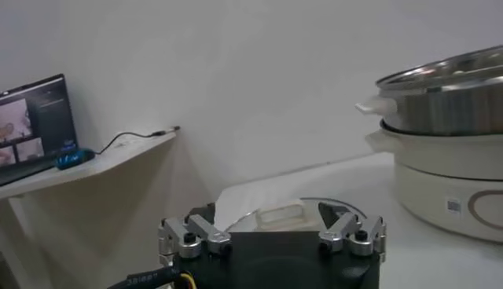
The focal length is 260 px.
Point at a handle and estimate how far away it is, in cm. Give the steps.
Pixel: (380, 105)
Edge pixels: (356, 104), (397, 107)
Size in pixels = √((397 - 356)² + (107 - 104)²) = 41 px
Real size ≈ 6.3 cm
Distance = focal length · real size / size in pixels = 260 · 6.3 / 41 = 40.0 cm
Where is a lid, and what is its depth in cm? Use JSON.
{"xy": [308, 220], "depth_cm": 44.8}
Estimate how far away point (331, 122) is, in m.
0.720
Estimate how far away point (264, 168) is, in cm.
77.9
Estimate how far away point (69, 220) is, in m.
0.922
